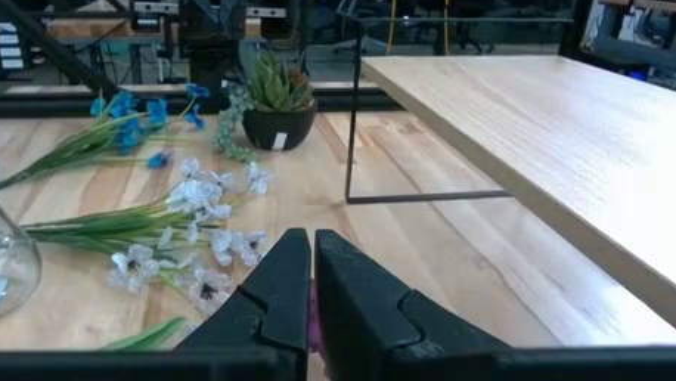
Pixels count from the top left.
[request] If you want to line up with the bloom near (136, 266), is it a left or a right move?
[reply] Left!
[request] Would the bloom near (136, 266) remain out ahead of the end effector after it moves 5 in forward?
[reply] Yep
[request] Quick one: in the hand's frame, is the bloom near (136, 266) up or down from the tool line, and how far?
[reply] Down 5.1 in
